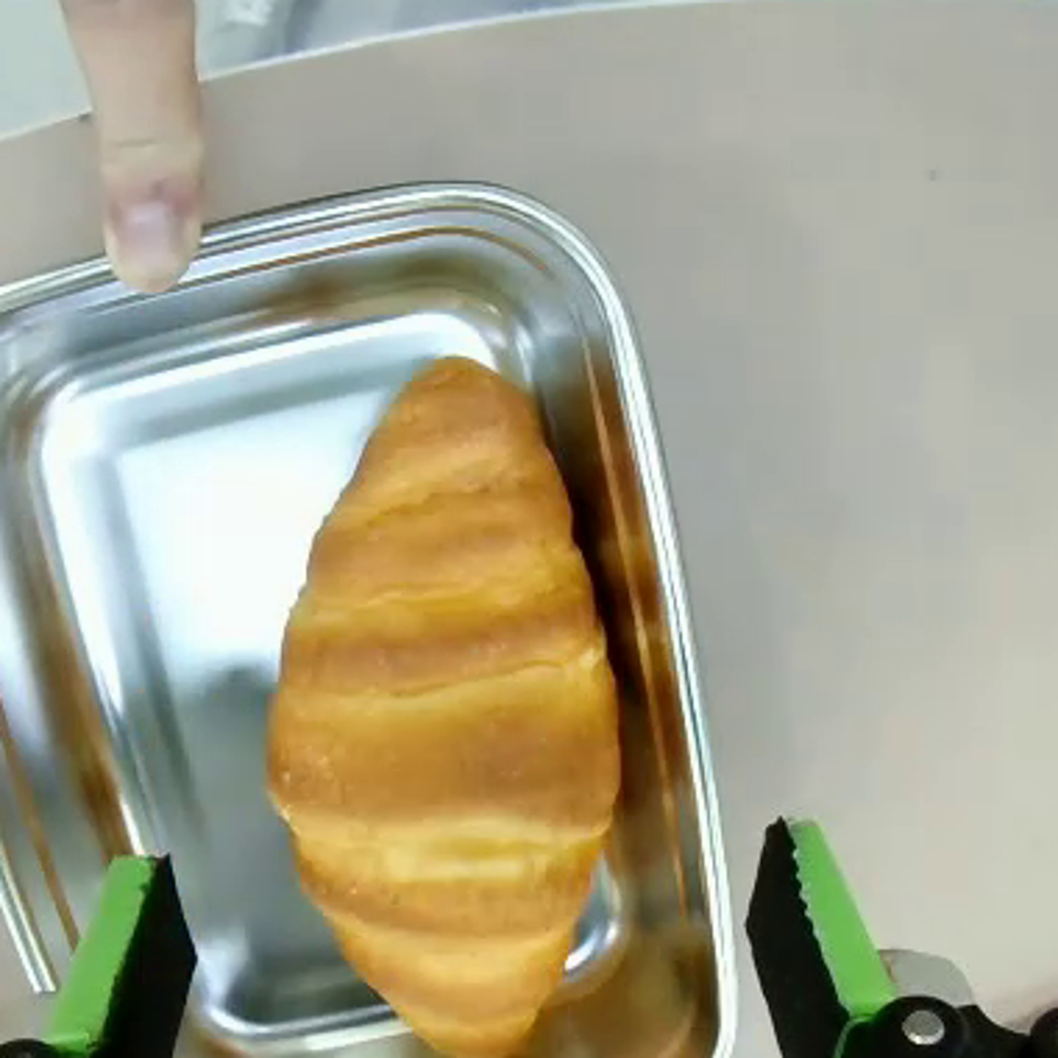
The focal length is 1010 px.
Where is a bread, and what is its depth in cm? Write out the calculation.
Position in the image: (441, 733)
Edges: (271, 709), (616, 709)
Size in pixels = 616 - 271 = 345 px
True size: about 6.4 cm
Depth = focal length * true size / size in pixels = 1010 * 6.4 / 345 = 18.7 cm
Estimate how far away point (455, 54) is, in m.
0.20
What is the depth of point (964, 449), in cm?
21.4
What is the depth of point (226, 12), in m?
0.98
